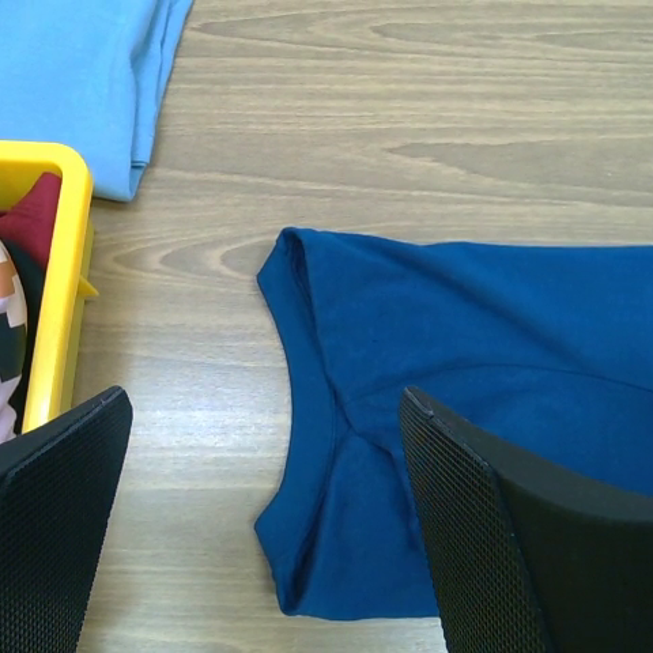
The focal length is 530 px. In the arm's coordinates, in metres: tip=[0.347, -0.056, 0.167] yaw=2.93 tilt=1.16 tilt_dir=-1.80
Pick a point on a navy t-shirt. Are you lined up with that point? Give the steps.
Navy t-shirt: pixel (574, 353)
Going straight down, the gripper lands at: (261, 443)
Offset right in the picture ~ 0.179 m
Offset up in the picture ~ 0.049 m
Picture right, in the arm's axes = (cos(yaw), sin(yaw)) = (cos(2.93), sin(2.93)) = (-0.978, 0.210)
Picture up, in the arm's axes = (-sin(yaw), cos(yaw)) = (-0.210, -0.978)
Move = offset right * picture right + offset up * picture up = 0.179 * (-0.978, 0.210) + 0.049 * (-0.210, -0.978) = (-0.185, -0.010) m
Target = tip + move = (0.347, -0.056) + (-0.185, -0.010) = (0.162, -0.066) m
Distance to move = sqrt((-0.185)**2 + (-0.010)**2) = 0.185 m
Lined up (within 0.02 m)? 0.185 >= 0.02, so no
